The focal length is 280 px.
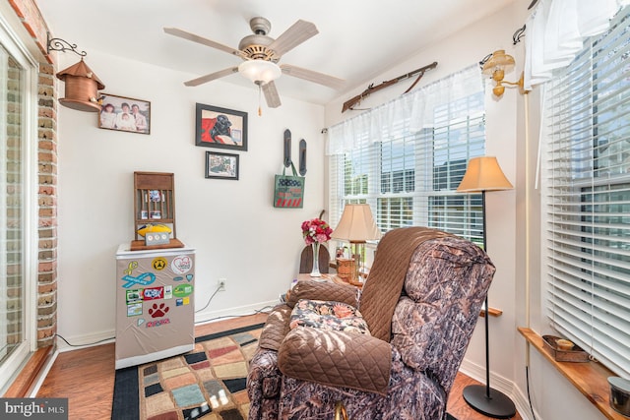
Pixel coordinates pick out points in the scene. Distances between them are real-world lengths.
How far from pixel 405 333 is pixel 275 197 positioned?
2377 mm

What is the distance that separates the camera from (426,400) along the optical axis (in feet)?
3.72

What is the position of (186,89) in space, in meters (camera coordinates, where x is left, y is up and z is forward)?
(1.28, 1.21, 2.83)

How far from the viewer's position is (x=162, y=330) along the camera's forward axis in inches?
86.5

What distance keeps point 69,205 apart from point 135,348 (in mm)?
1336

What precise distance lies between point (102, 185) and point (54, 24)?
1.22m

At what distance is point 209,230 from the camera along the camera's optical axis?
297 centimetres

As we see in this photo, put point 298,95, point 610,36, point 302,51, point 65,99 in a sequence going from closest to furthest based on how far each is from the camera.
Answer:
point 610,36
point 65,99
point 302,51
point 298,95

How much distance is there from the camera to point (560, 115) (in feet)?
4.77

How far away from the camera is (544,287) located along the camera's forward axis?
5.05ft

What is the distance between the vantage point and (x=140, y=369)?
2102 mm

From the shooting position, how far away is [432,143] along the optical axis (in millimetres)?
2373

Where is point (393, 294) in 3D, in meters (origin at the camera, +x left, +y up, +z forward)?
(-0.39, -0.42, 1.41)

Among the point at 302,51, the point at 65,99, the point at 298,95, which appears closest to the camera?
the point at 65,99

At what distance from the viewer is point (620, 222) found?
1.13 metres

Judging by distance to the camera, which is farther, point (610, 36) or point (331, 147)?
point (331, 147)

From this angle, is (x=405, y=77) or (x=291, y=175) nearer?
(x=405, y=77)

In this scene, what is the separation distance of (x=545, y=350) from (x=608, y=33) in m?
1.42

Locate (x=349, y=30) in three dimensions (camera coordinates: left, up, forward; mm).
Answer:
(-262, 1343, 2127)

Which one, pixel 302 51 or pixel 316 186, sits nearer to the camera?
pixel 302 51

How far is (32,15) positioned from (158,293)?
6.55 ft

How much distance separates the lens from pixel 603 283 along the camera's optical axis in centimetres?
113

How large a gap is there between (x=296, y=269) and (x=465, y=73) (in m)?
2.62
